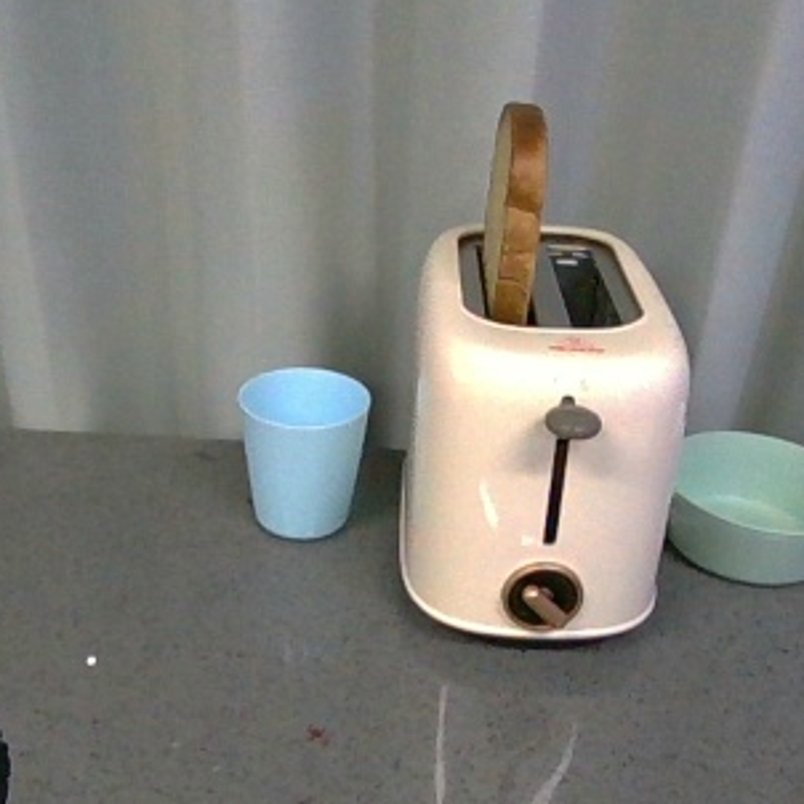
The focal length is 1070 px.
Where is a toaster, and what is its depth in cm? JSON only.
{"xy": [544, 451], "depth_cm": 48.9}
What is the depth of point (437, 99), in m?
0.639
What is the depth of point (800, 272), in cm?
69.1
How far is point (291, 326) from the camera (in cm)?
70.3
